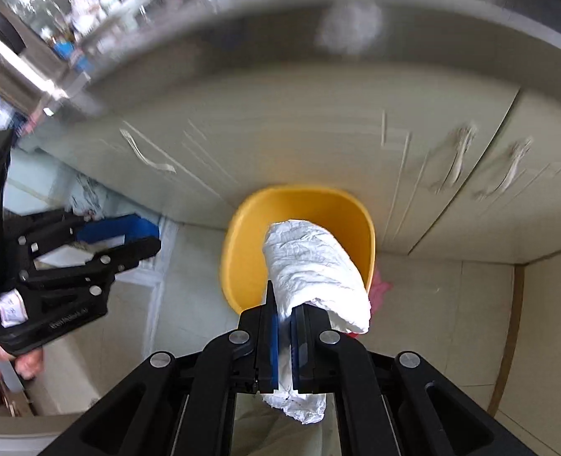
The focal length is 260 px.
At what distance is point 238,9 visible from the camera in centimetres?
11.3

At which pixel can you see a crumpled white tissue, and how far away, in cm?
[315,275], 11.9 cm

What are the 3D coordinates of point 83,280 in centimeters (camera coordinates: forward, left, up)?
(11.7, 11.8, -3.2)

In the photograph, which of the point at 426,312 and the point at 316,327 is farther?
the point at 426,312

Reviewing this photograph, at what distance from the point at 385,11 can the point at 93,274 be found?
21.8 centimetres

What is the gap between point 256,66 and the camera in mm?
158

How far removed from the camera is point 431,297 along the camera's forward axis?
2.239 feet

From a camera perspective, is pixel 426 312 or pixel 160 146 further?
pixel 426 312

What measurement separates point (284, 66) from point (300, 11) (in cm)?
5.3

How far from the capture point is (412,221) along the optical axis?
43.9 centimetres

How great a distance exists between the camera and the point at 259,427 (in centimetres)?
62.1

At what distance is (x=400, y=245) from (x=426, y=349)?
35.8 centimetres

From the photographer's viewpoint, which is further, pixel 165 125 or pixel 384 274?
pixel 384 274

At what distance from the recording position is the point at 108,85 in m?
0.19

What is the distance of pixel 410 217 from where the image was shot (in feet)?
1.37

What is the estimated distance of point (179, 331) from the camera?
940 millimetres

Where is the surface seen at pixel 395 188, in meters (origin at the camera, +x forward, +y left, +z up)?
(0.327, -0.160, 0.054)

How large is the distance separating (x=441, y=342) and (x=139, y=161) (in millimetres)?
933
